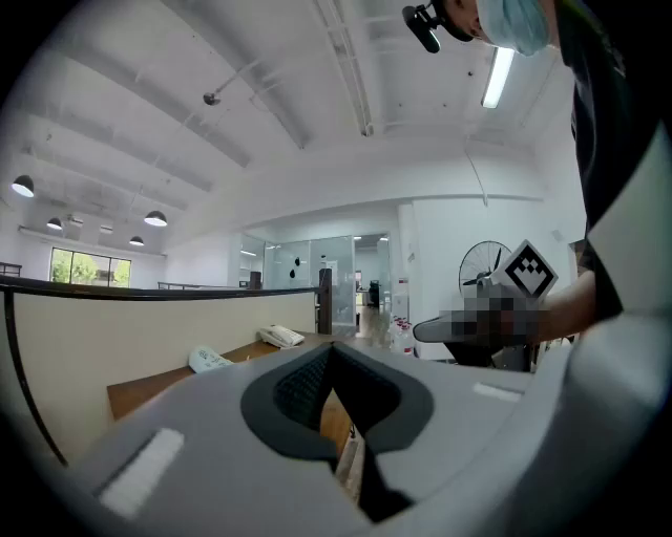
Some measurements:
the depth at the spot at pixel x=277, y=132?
7.7 ft
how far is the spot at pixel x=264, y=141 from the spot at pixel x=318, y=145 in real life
3.6 ft
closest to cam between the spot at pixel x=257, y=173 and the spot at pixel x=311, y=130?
The spot at pixel x=311, y=130
